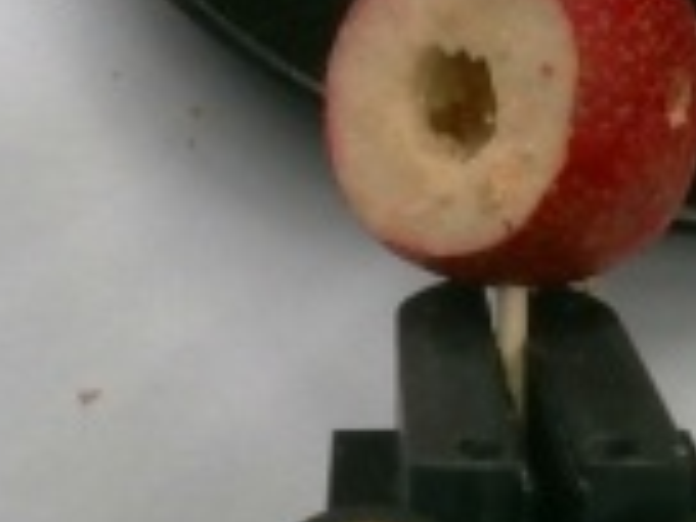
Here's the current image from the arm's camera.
I'd like the distance from the camera to the spot at (360,278). Tell me briefly. The depth is 15.8 centimetres.
Which sits further from the lens, the spot at (99,197) or the spot at (626,63)? Tell me briefly. The spot at (99,197) sits farther back.
distance from camera to the spot at (140,468)? Tell me briefly. About 14.0 centimetres.
Quick one: depth of the spot at (222,135)? Tell me briefly. It's roughly 17.1 centimetres from the lens.
Compute the depth of the spot at (637,396) in camera coordinates. Tell me briefly. 8.2 centimetres.
what depth is the spot at (468,447) at
Tell me briefly. About 7.9 centimetres.
how far the spot at (222,135) from the spot at (99,197)
Tell me briefly. About 2.1 centimetres.
